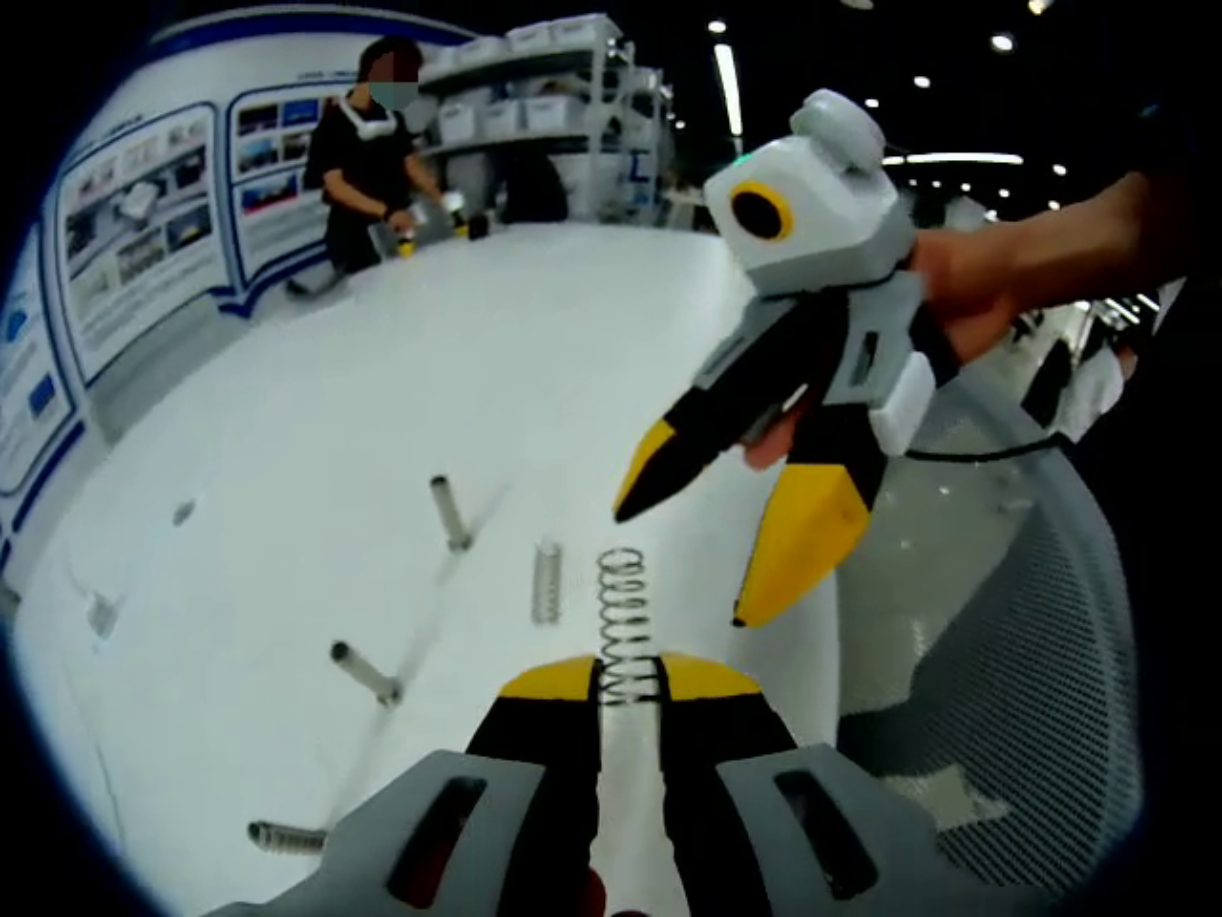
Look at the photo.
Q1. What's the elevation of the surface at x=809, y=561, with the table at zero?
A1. 135 millimeters

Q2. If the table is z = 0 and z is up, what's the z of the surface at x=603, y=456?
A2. 0 millimeters

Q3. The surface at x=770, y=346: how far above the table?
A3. 150 millimeters

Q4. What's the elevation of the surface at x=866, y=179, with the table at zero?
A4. 231 millimeters

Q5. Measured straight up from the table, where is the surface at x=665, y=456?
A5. 106 millimeters

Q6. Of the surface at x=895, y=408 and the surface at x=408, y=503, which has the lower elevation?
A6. the surface at x=408, y=503

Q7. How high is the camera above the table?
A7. 213 millimeters

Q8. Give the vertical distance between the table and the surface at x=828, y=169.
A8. 229 millimeters

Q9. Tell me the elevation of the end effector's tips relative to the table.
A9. 93 millimeters

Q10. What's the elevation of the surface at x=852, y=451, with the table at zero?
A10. 156 millimeters

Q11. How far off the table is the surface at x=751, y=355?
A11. 144 millimeters

